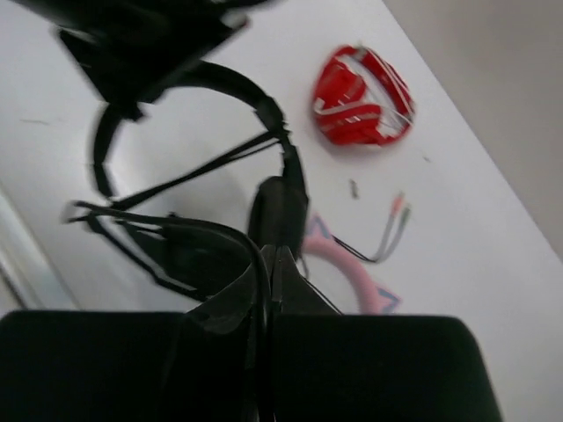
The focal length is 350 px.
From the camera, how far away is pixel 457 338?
3.2 centimetres

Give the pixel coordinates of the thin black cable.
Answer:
[257, 265]

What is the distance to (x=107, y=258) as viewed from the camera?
15.39 inches

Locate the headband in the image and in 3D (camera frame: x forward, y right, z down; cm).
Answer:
(256, 100), at (30.6, -2.9, -9.6)

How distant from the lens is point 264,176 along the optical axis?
1.595ft

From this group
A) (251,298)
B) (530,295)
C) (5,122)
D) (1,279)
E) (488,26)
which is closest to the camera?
(251,298)

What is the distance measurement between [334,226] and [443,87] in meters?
0.387

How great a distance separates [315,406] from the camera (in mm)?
28

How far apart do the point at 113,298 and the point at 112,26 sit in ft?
1.044

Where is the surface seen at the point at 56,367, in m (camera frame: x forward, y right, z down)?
(0.030, -0.021, 0.014)

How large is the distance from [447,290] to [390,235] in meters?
0.131

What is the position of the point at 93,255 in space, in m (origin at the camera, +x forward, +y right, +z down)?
(0.387, -0.221, 0.053)

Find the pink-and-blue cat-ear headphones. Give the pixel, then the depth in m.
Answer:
(345, 265), 0.480 m

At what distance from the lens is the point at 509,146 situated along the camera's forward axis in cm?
62.7

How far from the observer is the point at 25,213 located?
1.229 ft

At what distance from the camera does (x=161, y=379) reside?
0.098ft

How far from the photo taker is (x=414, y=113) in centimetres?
58.0

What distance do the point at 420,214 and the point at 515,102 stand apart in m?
0.253

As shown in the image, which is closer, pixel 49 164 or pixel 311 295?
pixel 311 295
